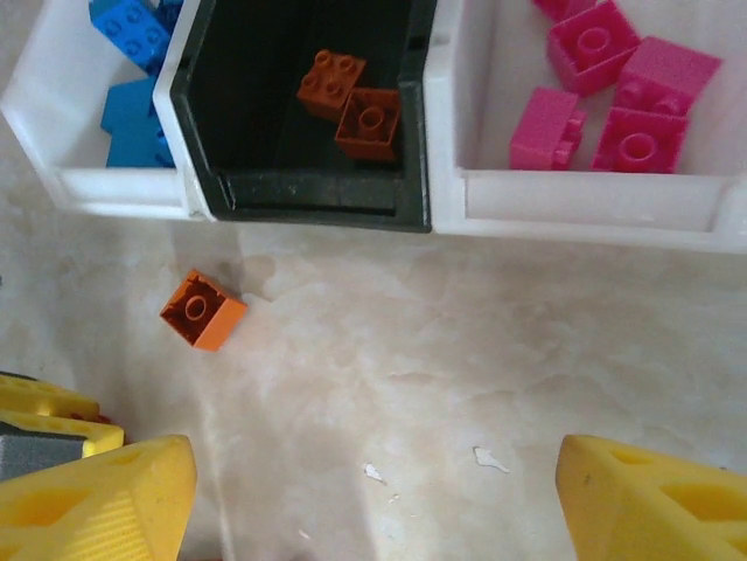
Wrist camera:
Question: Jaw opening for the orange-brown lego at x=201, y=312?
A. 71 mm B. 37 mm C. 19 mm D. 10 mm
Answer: B

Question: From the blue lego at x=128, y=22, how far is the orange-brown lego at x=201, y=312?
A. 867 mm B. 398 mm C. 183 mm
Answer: C

